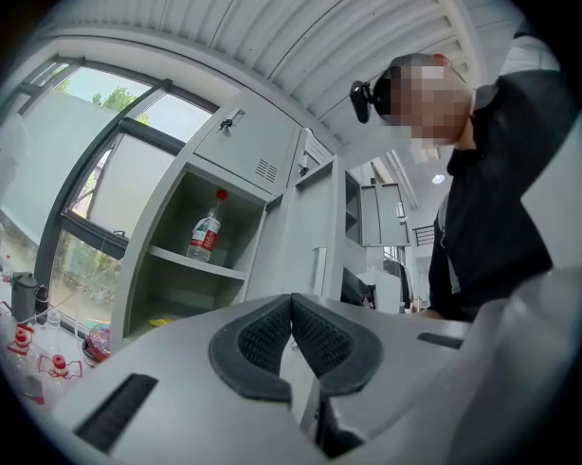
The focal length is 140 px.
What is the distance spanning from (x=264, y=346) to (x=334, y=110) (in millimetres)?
1970

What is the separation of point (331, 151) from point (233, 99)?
138.5 cm

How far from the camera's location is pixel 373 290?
8.98 inches

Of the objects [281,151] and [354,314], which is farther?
[281,151]

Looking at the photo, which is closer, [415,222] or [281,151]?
[281,151]

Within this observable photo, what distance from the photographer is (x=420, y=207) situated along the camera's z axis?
4563mm

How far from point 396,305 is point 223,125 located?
1331 mm

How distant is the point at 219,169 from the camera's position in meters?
0.337

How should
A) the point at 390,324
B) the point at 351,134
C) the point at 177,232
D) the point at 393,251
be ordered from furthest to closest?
the point at 393,251 > the point at 351,134 > the point at 177,232 > the point at 390,324

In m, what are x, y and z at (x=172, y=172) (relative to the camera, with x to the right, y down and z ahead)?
(-0.275, -0.138, 0.262)

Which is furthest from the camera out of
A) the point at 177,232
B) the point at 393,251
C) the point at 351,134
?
the point at 393,251

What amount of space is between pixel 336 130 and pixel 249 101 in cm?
151.5

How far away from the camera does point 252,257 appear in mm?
360

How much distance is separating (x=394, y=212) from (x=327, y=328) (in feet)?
2.922

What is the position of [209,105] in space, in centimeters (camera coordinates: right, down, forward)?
(-85.1, -131.2, 105.2)

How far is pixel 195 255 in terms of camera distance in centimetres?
34.9

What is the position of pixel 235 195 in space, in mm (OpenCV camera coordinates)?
(-171, -114, 416)

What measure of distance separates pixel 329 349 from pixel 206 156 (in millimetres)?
439

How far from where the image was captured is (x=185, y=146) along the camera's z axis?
28.3cm

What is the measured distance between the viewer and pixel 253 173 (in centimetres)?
39.8

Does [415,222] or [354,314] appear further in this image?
[415,222]

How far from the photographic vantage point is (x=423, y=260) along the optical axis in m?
4.161

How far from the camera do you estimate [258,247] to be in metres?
0.372
